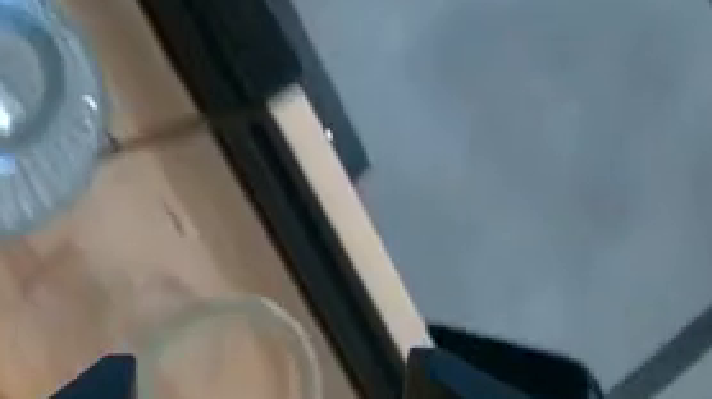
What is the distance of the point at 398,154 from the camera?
1386mm

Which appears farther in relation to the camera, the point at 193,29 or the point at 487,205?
the point at 487,205

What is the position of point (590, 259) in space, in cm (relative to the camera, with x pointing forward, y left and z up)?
(158.6, -40.7, -11.1)

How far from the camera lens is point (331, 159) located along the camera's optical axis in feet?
1.162

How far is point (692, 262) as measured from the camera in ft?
5.613

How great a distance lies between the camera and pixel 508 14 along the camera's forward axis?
1.495m

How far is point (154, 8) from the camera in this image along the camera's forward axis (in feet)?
1.026

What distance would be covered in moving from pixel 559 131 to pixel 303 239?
127.3cm

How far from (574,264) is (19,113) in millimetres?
1499

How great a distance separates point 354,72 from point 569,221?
0.495 meters

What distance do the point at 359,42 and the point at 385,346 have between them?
1.045m

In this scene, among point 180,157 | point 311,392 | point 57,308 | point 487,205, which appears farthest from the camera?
point 487,205

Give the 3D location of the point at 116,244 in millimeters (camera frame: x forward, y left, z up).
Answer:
(314, 94, -17)

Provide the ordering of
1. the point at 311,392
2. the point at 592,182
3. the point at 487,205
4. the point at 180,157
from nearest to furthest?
the point at 180,157 < the point at 311,392 < the point at 487,205 < the point at 592,182

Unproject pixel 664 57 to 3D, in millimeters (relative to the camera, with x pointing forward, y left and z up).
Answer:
(1669, -550, 257)

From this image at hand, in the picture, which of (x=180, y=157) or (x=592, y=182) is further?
(x=592, y=182)

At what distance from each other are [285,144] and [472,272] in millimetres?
1155

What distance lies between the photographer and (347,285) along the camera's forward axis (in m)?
0.347

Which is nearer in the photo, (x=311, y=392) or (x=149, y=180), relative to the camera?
(x=149, y=180)

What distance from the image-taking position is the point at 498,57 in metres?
1.484

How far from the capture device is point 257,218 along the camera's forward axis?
0.344m

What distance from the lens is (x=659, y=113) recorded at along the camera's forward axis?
1666 mm

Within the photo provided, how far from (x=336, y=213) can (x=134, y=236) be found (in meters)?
0.084
